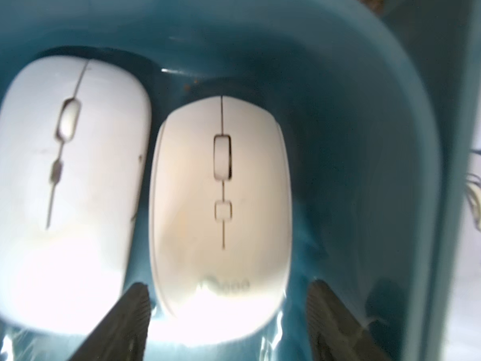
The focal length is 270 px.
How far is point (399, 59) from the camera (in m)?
0.066
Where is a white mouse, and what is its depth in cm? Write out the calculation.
Position in the image: (67, 149)
Opposite edges: (36, 330), (83, 59)
Size in the image = √((83 - 36)² + (330 - 59)²) = 275 px
Actual size ≈ 10.3 cm
Depth = focal length · actual size / size in the image = 270 · 10.3 / 275 = 10.1 cm
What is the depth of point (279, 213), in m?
0.108
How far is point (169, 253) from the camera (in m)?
0.106
